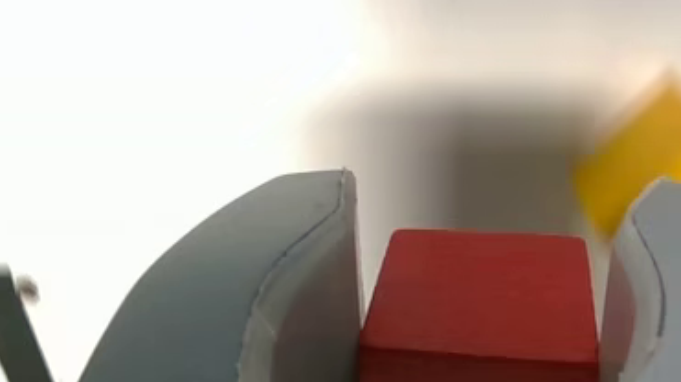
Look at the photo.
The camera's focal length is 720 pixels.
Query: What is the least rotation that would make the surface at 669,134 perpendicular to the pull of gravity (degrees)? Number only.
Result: 88
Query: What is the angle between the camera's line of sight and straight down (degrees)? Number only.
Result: 27
